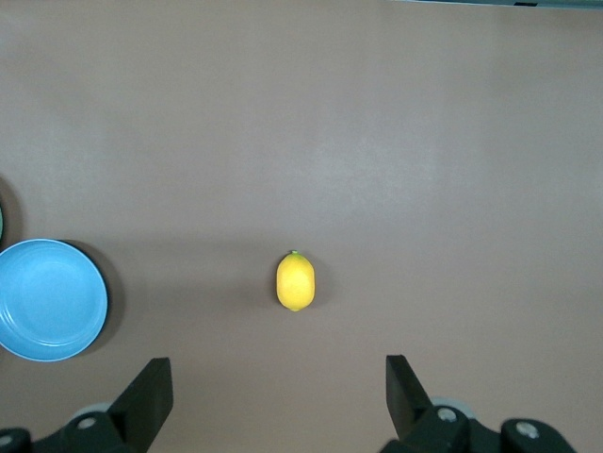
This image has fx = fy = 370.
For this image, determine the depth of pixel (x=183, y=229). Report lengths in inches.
Around 23.5 inches.

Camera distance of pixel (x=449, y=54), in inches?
Around 22.8 inches.

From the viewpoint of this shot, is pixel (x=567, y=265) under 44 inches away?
Yep.

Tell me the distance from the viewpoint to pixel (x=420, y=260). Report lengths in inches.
Around 23.7 inches.

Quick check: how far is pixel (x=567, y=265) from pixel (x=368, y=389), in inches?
Around 15.5 inches.

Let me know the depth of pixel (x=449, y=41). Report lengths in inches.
Around 22.7 inches.

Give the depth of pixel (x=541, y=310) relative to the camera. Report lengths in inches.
Around 24.0 inches.

